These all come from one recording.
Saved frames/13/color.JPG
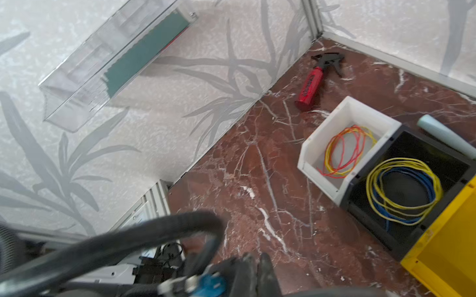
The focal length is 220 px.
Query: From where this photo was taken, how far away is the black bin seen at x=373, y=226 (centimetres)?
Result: 38 centimeters.
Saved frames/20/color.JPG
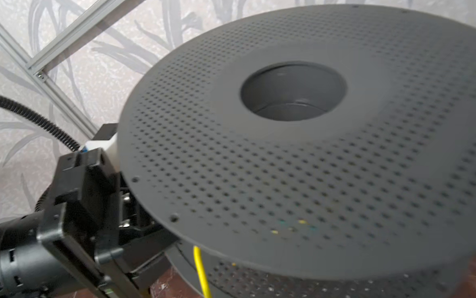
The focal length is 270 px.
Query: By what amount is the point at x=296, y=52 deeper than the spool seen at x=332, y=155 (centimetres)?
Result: 7 centimeters.
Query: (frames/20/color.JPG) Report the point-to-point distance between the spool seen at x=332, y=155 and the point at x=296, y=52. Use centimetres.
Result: 9 centimeters.
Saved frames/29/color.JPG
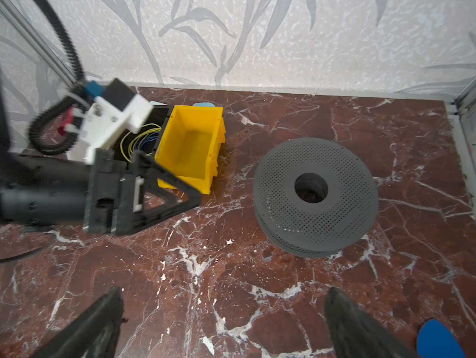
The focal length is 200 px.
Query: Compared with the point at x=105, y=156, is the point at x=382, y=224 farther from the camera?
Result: Yes.
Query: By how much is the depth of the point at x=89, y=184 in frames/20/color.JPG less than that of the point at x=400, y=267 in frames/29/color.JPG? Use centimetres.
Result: 21 centimeters.
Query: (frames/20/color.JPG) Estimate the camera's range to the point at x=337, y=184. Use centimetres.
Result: 11 centimeters.
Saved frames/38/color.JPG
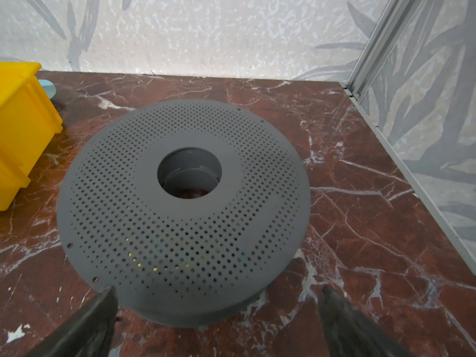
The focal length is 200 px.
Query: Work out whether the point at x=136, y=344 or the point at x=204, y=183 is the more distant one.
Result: The point at x=204, y=183.
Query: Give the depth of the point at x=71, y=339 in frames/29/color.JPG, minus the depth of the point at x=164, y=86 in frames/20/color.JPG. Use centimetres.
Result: -12 centimeters.
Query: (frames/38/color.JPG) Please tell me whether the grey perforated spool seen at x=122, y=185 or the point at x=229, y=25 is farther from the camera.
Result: The point at x=229, y=25.
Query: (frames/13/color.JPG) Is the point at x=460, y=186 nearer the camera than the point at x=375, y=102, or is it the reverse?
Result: The point at x=460, y=186.
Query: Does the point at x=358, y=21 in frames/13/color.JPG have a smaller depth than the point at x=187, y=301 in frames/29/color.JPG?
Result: No.
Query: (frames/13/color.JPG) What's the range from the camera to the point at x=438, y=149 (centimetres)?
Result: 34 centimeters.
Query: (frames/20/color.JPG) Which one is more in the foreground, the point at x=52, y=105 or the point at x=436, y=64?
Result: The point at x=436, y=64.
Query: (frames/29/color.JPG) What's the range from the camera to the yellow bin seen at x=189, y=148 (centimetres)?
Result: 50 centimeters.
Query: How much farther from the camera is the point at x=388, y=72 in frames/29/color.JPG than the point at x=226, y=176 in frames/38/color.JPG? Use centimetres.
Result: 34 centimeters.
